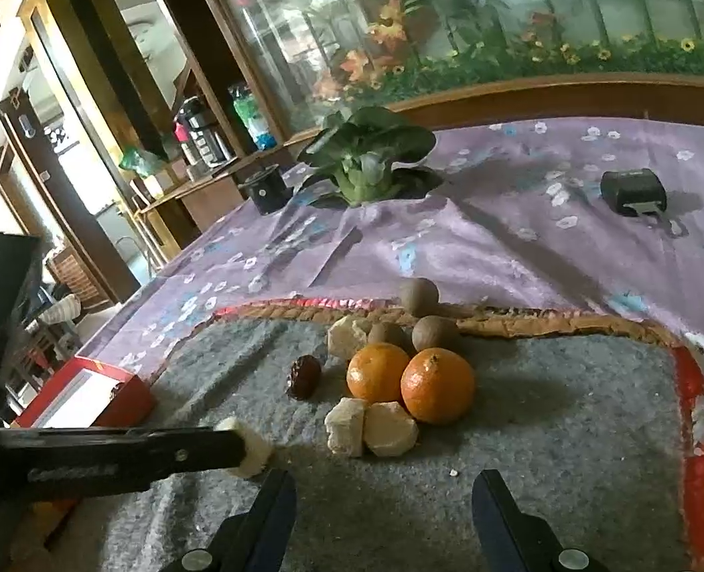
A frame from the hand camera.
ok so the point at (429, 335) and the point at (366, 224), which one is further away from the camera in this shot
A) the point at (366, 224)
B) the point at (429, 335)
A
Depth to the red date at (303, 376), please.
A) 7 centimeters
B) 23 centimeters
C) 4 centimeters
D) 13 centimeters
B
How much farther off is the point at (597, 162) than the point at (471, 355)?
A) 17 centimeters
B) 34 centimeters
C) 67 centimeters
A
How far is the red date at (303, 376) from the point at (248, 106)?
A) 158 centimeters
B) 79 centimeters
A
